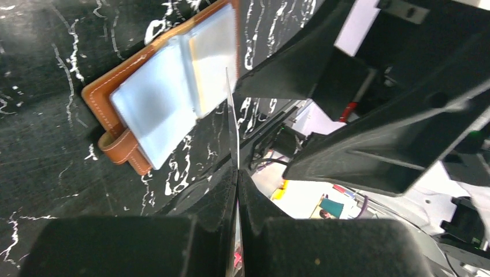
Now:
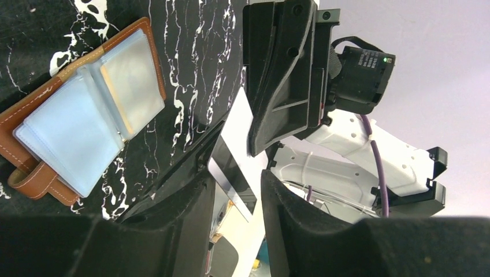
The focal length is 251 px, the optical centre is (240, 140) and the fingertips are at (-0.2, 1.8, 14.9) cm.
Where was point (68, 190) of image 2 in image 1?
[143, 160]
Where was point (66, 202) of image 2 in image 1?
[140, 171]
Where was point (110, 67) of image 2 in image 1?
[198, 40]
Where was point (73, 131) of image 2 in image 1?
[156, 102]
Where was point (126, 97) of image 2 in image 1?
[206, 74]
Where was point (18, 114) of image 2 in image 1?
[115, 79]
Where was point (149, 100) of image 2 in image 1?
[225, 80]
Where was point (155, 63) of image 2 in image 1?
[236, 42]
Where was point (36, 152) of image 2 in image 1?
[125, 119]
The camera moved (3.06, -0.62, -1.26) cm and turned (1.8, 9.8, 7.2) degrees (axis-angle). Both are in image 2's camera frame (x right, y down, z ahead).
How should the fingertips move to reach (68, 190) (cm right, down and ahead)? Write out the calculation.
Same point in image 1: (143, 160)
Lens distortion: small, but the point shifts too little to triangulate reliably
Depth ≈ 21.3 cm
Right of the camera ≈ -14.8 cm
Down from the camera ≈ 4.3 cm
Offset = (right, down, depth) - fingertips = (-14.8, 4.3, 21.3) - (-0.2, 1.8, 14.9) = (-14.6, 2.5, 6.4) cm
Between the fingers? no
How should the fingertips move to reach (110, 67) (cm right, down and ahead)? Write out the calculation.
Same point in image 1: (198, 40)
Lens distortion: small
Corrected for the turn = (198, 40) rotated by (-1.8, -9.8, -7.2) degrees = (141, 53)
Parallax in x = 141 - 110 = 31 px
Pixels from centre = 141 - 240 = -99 px
Depth = (focal length × move right - pixels from centre × move ahead) / parallax = (251 × 3.06 - (-99) × (-1.26)) / 31 = (768.06 - 124.74) / 31 = 643.32 / 31 = 20.8 cm
Right of the camera ≈ -10.9 cm
Down from the camera ≈ -6.2 cm
Offset = (right, down, depth) - fingertips = (-10.9, -6.2, 20.8) - (-0.2, 1.8, 14.9) = (-10.7, -8.0, 5.9) cm
Between the fingers? no
